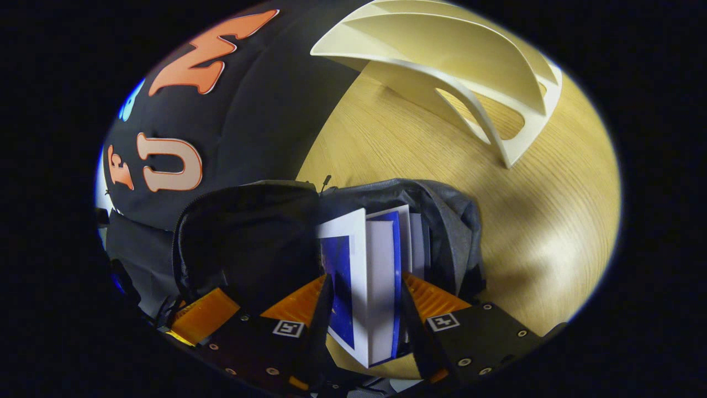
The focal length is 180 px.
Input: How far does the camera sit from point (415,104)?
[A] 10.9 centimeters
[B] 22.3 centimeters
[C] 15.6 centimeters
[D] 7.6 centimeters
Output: [B]
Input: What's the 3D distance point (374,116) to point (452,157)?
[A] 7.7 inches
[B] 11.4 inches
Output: [A]
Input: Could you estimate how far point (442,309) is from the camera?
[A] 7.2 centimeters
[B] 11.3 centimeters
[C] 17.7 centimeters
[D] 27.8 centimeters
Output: [A]
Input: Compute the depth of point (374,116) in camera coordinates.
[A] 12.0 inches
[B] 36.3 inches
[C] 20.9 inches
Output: [A]
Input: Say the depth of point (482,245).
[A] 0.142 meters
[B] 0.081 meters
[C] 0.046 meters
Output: [A]
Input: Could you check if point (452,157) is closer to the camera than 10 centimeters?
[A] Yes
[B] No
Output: [B]
